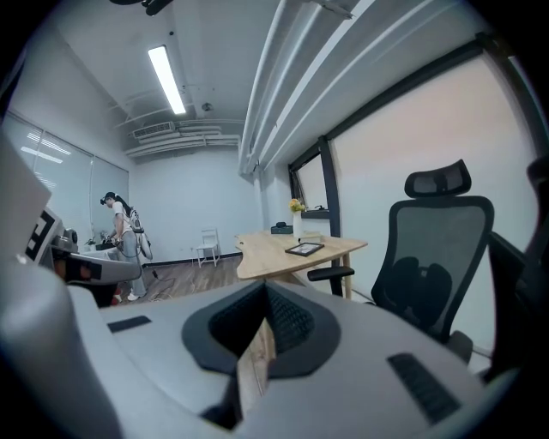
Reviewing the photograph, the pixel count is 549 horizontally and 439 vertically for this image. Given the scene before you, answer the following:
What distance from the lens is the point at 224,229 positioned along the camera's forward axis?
2954 mm

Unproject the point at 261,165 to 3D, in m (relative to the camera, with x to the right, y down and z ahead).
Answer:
(-0.170, -1.160, 2.635)

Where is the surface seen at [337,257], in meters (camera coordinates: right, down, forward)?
(0.360, 0.202, 0.622)

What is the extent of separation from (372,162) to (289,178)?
4.769 ft

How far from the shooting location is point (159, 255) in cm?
256.3

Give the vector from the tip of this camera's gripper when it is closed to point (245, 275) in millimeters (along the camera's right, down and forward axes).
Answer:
(-91, 184, 410)

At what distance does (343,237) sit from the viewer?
1306 mm

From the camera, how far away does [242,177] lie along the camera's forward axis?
3.01m

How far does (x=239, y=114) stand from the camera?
2.31 metres

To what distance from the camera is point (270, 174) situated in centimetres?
239.8

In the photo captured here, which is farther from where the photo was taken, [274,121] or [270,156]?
[270,156]

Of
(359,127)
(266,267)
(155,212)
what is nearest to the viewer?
(266,267)

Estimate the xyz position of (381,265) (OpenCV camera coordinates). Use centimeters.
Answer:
(96.2, 39.5, 87.4)

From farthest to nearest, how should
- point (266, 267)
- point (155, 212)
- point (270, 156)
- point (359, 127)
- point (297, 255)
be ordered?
point (155, 212)
point (270, 156)
point (359, 127)
point (297, 255)
point (266, 267)

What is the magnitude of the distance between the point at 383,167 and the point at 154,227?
4065mm

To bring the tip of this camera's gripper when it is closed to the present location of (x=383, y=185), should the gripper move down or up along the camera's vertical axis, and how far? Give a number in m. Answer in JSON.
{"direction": "up", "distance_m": 0.319}

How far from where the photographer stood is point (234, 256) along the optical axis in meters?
3.05

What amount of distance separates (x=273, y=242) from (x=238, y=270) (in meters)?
0.54

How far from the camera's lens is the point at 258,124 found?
2215 millimetres

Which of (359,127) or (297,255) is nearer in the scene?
(297,255)

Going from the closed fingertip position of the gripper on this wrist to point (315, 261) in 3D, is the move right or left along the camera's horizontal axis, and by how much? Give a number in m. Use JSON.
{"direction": "right", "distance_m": 0.225}

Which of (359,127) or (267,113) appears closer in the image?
(359,127)

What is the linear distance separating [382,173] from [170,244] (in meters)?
3.85

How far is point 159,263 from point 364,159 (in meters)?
4.22

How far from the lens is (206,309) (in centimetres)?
5.8

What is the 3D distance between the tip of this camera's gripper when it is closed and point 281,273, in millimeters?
468

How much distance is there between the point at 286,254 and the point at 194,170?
3.05 metres
